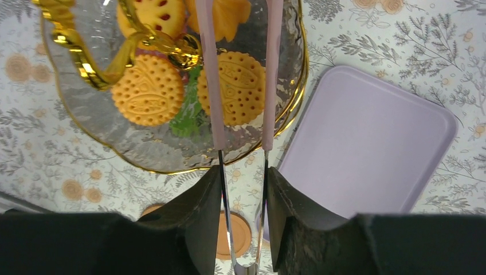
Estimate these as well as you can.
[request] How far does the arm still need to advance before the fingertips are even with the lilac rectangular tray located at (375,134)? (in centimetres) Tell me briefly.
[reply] 17.3 centimetres or so.
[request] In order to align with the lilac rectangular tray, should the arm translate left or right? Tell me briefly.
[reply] Looks like right.
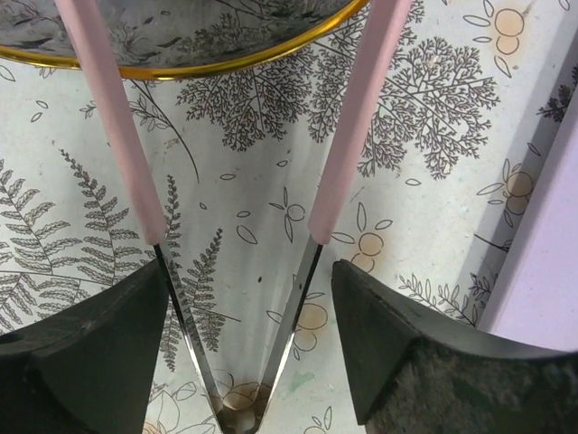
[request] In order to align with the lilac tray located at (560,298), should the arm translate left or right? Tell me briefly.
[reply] Looks like right.
